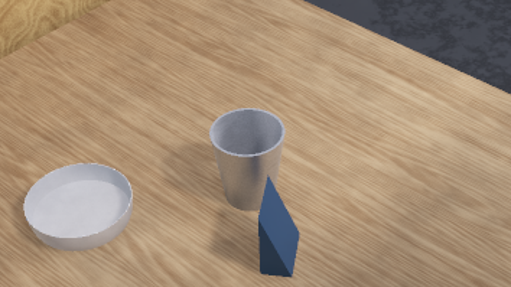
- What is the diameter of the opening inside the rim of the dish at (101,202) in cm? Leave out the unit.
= 12.5
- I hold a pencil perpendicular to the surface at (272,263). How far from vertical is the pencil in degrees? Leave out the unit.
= 90
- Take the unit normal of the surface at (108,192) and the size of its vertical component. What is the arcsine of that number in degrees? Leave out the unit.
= 89
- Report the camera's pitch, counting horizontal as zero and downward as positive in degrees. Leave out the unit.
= 40
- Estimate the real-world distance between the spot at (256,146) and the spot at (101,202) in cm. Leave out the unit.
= 20.0
